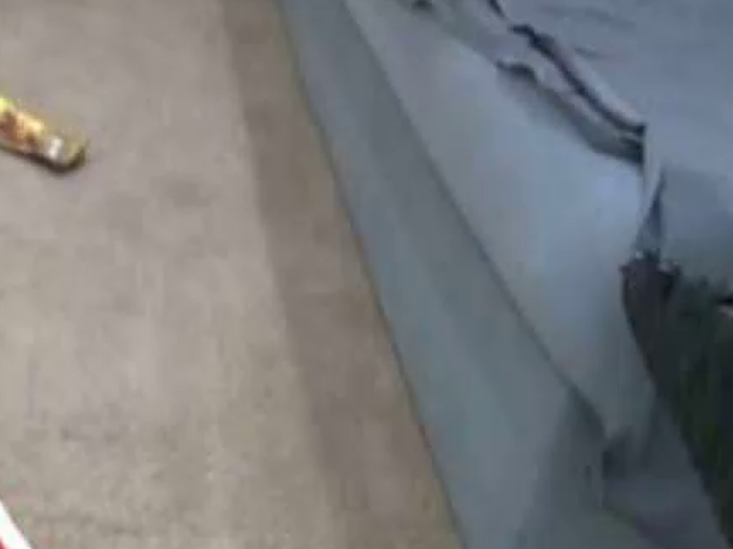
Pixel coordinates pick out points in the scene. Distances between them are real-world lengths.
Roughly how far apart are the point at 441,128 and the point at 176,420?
1.051 feet

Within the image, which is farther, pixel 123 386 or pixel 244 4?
pixel 244 4

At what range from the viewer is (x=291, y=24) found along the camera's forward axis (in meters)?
1.587

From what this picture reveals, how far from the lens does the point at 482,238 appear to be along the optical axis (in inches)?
27.94

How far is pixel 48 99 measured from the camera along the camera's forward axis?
1.163 m

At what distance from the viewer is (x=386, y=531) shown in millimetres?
727

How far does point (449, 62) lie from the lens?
787 mm

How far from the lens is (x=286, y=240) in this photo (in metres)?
1.050

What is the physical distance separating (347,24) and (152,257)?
413 mm

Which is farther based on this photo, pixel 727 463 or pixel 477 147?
pixel 477 147

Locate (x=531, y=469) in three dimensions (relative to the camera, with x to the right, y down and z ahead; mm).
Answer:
(117, 108, 634)

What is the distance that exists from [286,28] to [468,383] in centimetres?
104.1

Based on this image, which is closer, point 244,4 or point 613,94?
point 613,94

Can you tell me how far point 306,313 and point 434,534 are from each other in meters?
0.272

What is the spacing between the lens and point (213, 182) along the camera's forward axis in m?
1.116

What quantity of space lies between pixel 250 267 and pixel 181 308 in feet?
0.412

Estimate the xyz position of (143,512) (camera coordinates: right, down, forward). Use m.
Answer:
(-0.182, 0.146, 0.655)

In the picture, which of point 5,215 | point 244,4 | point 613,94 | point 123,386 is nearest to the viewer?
point 613,94

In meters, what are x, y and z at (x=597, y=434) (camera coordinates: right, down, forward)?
(0.155, 0.083, 0.600)

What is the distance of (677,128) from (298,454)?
0.375 metres

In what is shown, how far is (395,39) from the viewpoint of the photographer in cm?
94.0

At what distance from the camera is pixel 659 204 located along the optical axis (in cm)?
53.0

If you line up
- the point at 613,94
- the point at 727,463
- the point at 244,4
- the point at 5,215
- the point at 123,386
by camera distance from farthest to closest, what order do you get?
the point at 244,4, the point at 5,215, the point at 123,386, the point at 613,94, the point at 727,463
